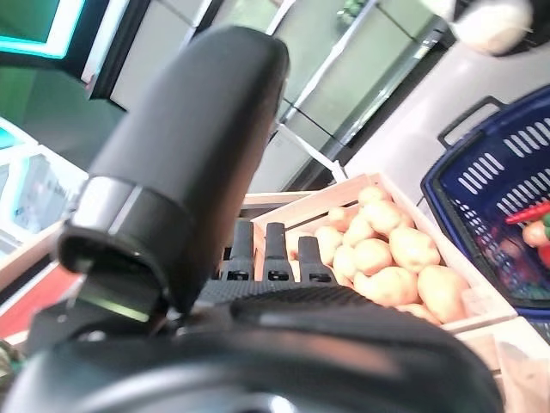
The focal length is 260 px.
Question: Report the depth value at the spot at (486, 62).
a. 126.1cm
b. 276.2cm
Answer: a.

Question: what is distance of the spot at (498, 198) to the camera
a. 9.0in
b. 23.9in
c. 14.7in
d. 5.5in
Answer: b.

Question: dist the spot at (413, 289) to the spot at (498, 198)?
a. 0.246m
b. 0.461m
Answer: b.

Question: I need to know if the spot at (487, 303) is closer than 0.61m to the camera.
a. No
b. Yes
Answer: b.

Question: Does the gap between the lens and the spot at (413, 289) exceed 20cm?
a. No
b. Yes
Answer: b.

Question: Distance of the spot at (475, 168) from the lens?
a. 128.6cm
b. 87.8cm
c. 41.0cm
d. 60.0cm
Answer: d.

